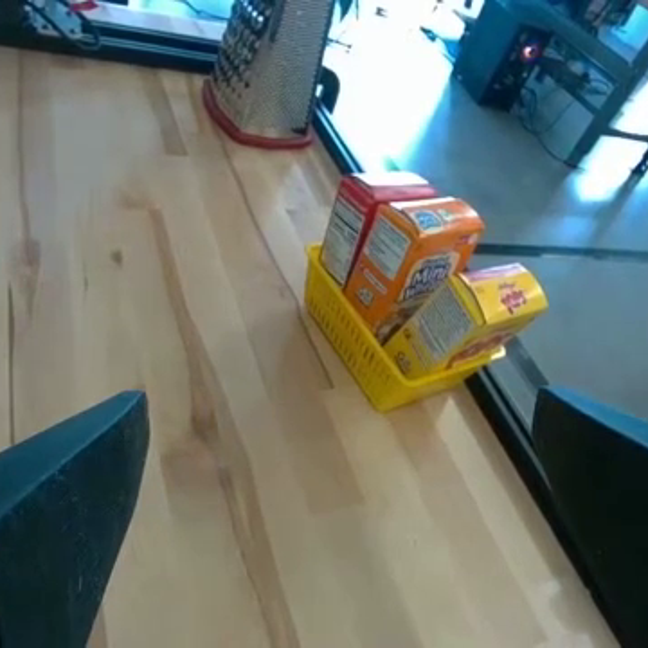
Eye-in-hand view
required lateral move for the yellow basket at <389, 389>:
Right
the yellow basket at <389, 389> forward separation from the jaw tips along the gripper's axis:
29.6 centimeters
